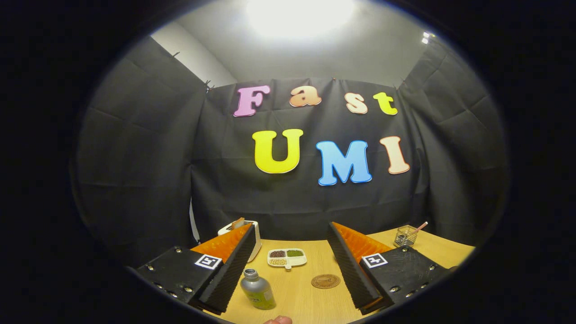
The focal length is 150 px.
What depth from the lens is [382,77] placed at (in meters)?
1.282

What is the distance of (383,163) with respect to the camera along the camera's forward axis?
0.823 m

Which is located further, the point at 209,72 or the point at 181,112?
the point at 209,72

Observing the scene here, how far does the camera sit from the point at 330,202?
790 millimetres

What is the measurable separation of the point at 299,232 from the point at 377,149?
2.496ft

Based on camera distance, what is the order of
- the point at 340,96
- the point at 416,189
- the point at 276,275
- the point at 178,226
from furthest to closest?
the point at 340,96, the point at 416,189, the point at 178,226, the point at 276,275

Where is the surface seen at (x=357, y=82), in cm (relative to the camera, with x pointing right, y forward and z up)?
(55.0, 97.4, 84.3)

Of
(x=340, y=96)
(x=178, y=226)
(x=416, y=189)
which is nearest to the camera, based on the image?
(x=178, y=226)

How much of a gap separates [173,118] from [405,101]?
5.885 feet

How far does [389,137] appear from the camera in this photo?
33.54 inches

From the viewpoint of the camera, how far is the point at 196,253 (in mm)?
66

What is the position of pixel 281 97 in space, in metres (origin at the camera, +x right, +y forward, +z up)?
(-0.079, 0.952, 0.577)

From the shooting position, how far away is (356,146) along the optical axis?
0.857 m

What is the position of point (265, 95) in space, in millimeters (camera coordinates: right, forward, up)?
(-205, 961, 614)

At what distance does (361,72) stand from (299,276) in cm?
221.5

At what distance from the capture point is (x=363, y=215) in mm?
763

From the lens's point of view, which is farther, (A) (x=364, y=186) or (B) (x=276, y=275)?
(A) (x=364, y=186)

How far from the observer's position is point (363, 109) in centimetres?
91.0

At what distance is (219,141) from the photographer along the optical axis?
2.903ft

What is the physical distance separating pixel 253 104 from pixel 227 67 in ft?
4.152

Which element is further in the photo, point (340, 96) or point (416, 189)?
point (340, 96)

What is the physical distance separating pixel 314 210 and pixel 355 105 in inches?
34.62

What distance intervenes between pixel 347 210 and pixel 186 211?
1.005 meters
